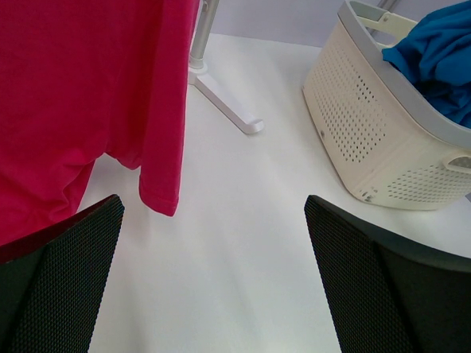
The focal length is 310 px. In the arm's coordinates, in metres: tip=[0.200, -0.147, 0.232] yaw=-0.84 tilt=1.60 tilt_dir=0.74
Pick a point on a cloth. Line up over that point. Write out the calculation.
Cloth: at (76, 56)
Where the gripper would land: (147, 327)
Gap right in the image ≈ -0.106 m
Gap up in the image ≈ 0.139 m
Image right, in the arm's axes = (cos(yaw), sin(yaw)) = (cos(-0.84), sin(-0.84)) = (0.667, -0.745)
Image up, in the arm's axes = (-sin(yaw), cos(yaw)) = (0.745, 0.667)
Move = gap right × image right + gap up × image up = -0.106 × (0.667, -0.745) + 0.139 × (0.745, 0.667) = (0.033, 0.172) m
Goal = tip + move = (0.200, -0.147) + (0.033, 0.172) = (0.233, 0.025) m
Length of the move = √(0.033² + 0.172²) = 0.175 m
Already lined up (within 0.02 m)? 0.175 ≥ 0.02, so no
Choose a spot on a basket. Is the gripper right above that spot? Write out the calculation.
Basket: at (398, 154)
Where the gripper would land: (147, 327)
Gap right in the image ≈ 0.304 m
Gap up in the image ≈ 0.222 m
Image right, in the arm's axes = (cos(yaw), sin(yaw)) = (cos(-0.84), sin(-0.84)) = (0.667, -0.745)
Image up, in the arm's axes = (-sin(yaw), cos(yaw)) = (0.745, 0.667)
Move = gap right × image right + gap up × image up = 0.304 × (0.667, -0.745) + 0.222 × (0.745, 0.667) = (0.368, -0.078) m
Goal = tip + move = (0.200, -0.147) + (0.368, -0.078) = (0.568, -0.225) m
Length of the move = √(0.368² + (-0.078)²) = 0.376 m
Lined up (within 0.02 m)? 0.376 ≥ 0.02, so no
